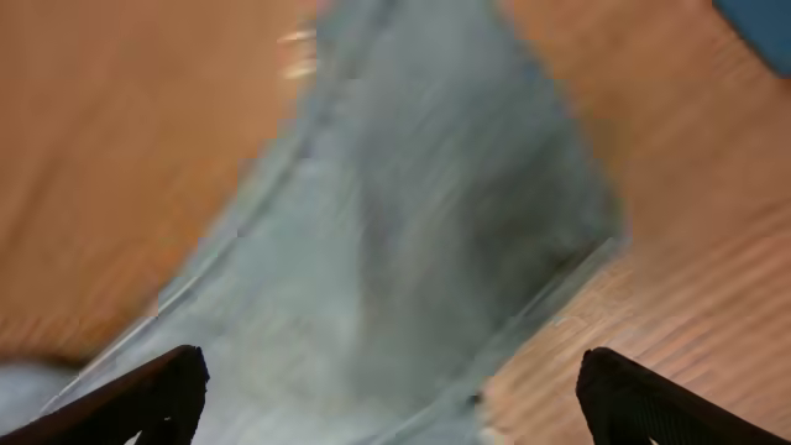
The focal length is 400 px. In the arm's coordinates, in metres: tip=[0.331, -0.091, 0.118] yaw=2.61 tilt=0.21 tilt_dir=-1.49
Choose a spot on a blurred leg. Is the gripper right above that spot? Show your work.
Blurred leg: pixel (408, 247)
Going straight down, the gripper lands at: (421, 225)
Gap right in the image ≈ -0.008 m
Gap up in the image ≈ -0.013 m
Image right, in the arm's axes = (cos(yaw), sin(yaw)) = (cos(2.61), sin(2.61)) = (-0.862, 0.507)
Image up, in the arm's axes = (-sin(yaw), cos(yaw)) = (-0.507, -0.862)
Move = gap right × image right + gap up × image up = -0.008 × (-0.862, 0.507) + (-0.013) × (-0.507, -0.862) = (0.013, 0.007) m
Target = tip + move = (0.331, -0.091) + (0.013, 0.007) = (0.344, -0.084) m
Length of the move = √(0.013² + 0.007²) = 0.015 m
Lined up (within 0.02 m)? 0.015 < 0.02, so yes
